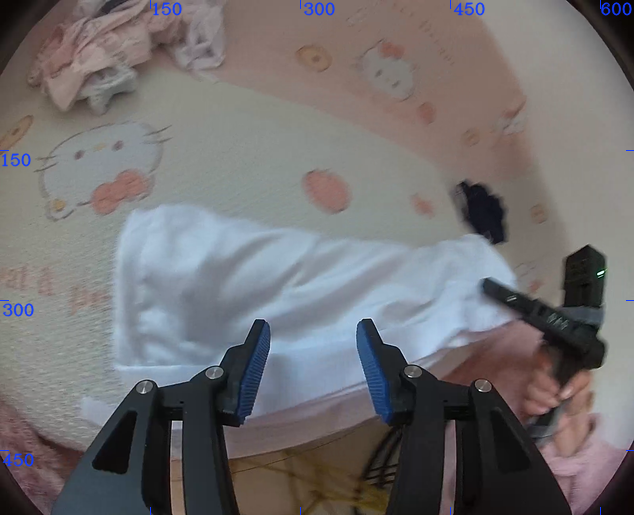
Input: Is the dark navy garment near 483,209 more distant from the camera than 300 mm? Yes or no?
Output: yes
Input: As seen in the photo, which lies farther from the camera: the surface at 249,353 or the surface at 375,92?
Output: the surface at 375,92
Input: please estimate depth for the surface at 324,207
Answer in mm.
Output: 240 mm
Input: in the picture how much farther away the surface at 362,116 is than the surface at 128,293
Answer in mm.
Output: 243 mm
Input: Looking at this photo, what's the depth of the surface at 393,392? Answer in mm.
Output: 70 mm
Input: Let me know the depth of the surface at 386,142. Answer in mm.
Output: 369 mm
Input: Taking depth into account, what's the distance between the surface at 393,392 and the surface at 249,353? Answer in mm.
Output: 56 mm
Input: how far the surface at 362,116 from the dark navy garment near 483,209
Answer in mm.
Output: 365 mm
